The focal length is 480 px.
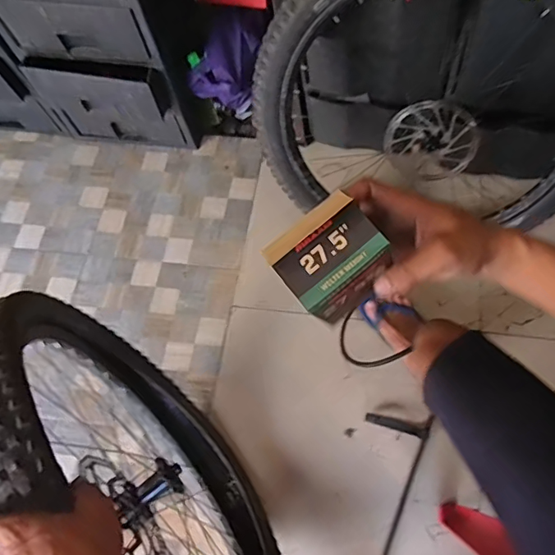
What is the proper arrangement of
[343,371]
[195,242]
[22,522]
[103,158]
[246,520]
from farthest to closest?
1. [103,158]
2. [195,242]
3. [343,371]
4. [246,520]
5. [22,522]

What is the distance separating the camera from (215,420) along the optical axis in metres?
1.090

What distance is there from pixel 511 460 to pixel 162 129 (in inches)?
43.63

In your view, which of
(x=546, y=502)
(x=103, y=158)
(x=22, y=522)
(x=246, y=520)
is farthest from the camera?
(x=103, y=158)

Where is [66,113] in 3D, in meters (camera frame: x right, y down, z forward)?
(-0.534, -0.427, 1.332)

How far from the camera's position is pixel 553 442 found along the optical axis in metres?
0.506

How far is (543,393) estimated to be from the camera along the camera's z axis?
543 mm

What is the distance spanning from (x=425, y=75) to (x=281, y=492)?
0.961 metres

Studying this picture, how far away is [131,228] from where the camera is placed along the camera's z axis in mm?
1305

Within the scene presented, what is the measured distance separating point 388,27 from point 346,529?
98.6 cm

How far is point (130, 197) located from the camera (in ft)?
4.397

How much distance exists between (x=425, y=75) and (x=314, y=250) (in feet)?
2.915

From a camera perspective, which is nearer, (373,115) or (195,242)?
(373,115)

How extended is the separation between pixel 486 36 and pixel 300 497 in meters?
0.984

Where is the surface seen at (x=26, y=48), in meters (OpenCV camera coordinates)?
(-0.551, -0.516, 1.159)

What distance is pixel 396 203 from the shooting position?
1.275 ft

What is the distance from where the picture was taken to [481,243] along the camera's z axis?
0.382 metres

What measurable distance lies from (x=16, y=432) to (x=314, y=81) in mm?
936

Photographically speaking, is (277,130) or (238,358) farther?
(238,358)

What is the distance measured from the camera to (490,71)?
92.1 centimetres

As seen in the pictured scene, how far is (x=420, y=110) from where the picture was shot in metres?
0.840

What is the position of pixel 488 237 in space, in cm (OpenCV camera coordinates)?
(17.9, -3.3, 38.5)

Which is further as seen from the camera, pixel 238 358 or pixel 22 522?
pixel 238 358
